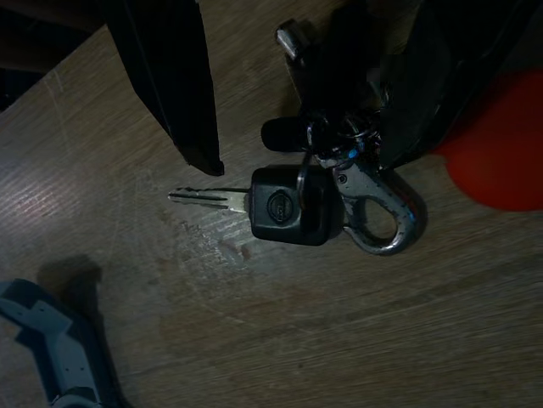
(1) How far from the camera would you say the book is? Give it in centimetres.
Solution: I don't see any book in this image.
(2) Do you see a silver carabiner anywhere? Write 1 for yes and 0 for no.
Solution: 1
